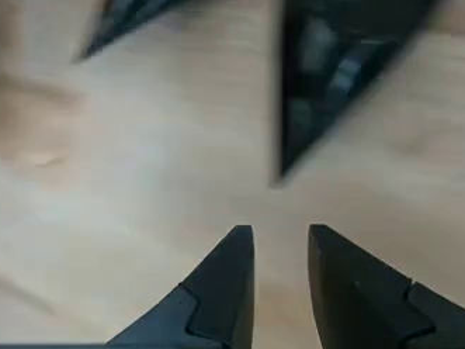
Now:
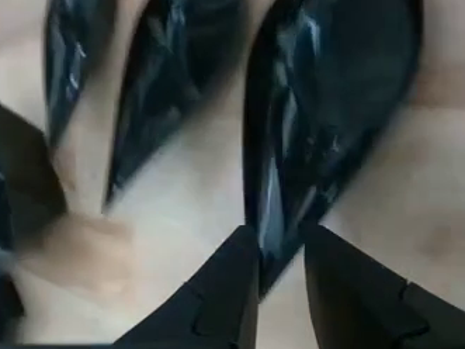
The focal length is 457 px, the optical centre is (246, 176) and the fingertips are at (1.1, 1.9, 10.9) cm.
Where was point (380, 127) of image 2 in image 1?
[400, 43]
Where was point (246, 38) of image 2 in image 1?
out of view
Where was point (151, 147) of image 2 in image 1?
[146, 15]
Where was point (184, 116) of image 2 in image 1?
out of view
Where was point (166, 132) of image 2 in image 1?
[167, 3]
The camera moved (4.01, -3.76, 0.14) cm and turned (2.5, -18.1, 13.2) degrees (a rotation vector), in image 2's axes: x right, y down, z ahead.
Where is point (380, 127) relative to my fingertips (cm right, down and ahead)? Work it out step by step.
Match in image 1: (400, 43)
Lens distortion: small
Corrected for the turn = (400, 43) rotated by (-2.5, 18.1, -13.2) degrees = (540, -10)
Disparity in x = 540 - 380 = 160 px
Pixels from centre = 540 - 246 = 294 px
Depth = (focal length * move right - pixels from centre * move ahead) / disparity = (457 * 4.01 - 294 * 0.14) / 160 = (1832.57 - 41.16) / 160 = 1791.41 / 160 = 11.2 cm
Right of the camera = (x - centre x) * depth / focal length = (380 - 246) * 11.2 / 457 = 3.3 cm
Down from the camera = (y - centre y) * depth / focal length = (127 - 176) * 11.2 / 457 = -1.2 cm
From the fingertips = (right, down, depth) - fingertips = (3.3, -1.2, 11.2) - (1.1, 1.9, 10.9) = (2.2, -3.1, 0.3) cm
Between the fingers? no
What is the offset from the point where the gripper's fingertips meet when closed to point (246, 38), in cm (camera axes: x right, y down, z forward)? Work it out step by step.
Match in image 1: out of view, so can't triangulate
Depth: about 15.1 cm
Right of the camera = (x - centre x) * depth / focal length = (246 - 246) * 15.1 / 457 = 0.0 cm
Down from the camera = (y - centre y) * depth / focal length = (38 - 176) * 15.1 / 457 = -4.6 cm
From the fingertips = (right, down, depth) - fingertips = (0.0, -4.6, 15.1) - (1.1, 1.9, 10.9) = (-1.1, -6.5, 4.2) cm
Between the fingers? no
